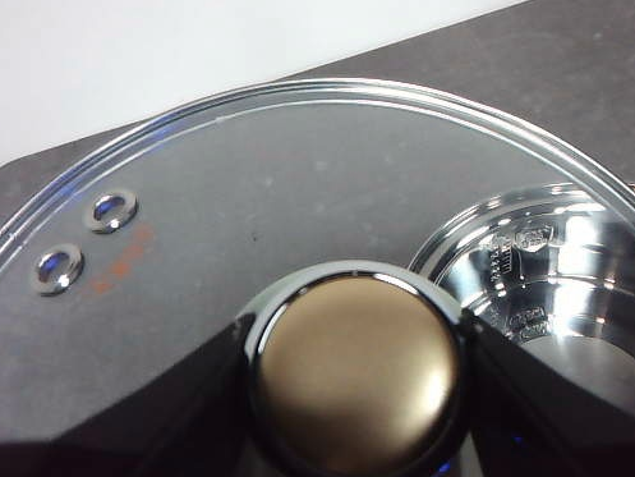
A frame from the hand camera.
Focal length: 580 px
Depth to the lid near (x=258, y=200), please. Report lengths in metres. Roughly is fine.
0.18 metres
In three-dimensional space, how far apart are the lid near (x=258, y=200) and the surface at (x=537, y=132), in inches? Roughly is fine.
4 inches
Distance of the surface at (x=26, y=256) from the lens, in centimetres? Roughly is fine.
18 centimetres
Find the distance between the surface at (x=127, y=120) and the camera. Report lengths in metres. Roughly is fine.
0.80 metres
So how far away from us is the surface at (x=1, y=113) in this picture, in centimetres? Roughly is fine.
76 centimetres
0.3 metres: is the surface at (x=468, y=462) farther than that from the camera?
no
